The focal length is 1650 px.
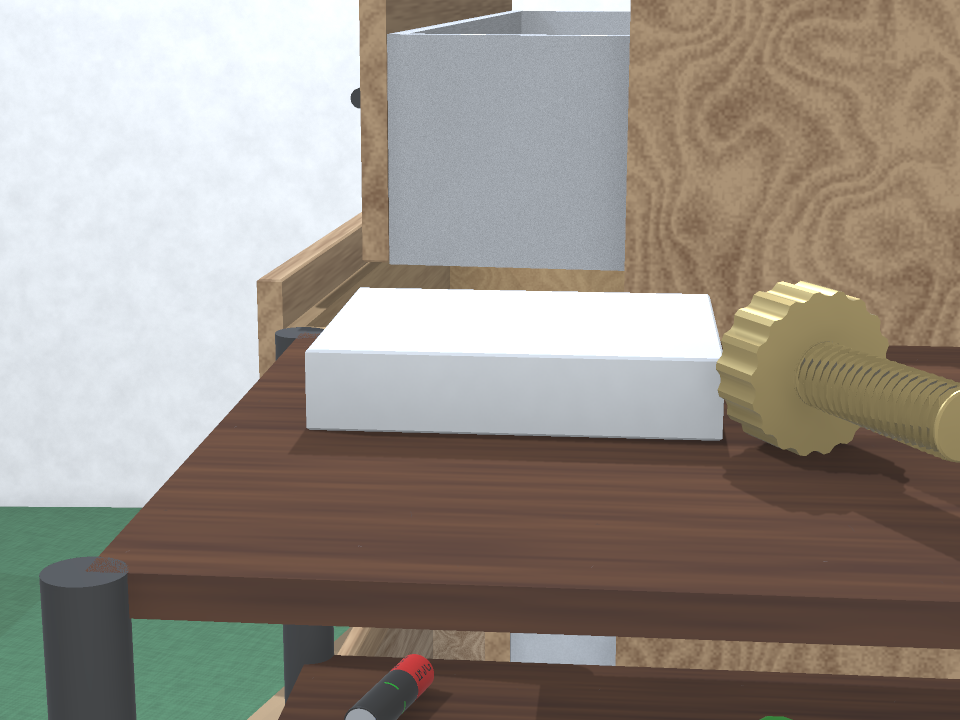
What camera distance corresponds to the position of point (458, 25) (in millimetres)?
870

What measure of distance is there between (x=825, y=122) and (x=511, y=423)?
0.902 ft

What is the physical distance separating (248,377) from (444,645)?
2758 millimetres

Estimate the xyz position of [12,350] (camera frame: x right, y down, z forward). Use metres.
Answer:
(-1.114, -0.023, 3.940)

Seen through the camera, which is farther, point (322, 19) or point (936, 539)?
point (322, 19)

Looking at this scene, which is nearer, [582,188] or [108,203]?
[582,188]

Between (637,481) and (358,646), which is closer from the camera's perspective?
(637,481)

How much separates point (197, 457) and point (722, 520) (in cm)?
15.2

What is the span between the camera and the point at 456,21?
90.5cm

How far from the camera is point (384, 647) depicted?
1084 millimetres

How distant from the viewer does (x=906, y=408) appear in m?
0.423

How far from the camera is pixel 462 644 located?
4.082ft

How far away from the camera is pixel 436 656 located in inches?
49.20

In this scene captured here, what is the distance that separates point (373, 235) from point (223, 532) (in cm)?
35.5

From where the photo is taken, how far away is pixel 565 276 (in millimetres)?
1168

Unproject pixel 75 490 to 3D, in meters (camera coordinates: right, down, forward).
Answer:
(-0.983, 0.317, 4.019)

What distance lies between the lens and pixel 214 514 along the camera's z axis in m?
0.422
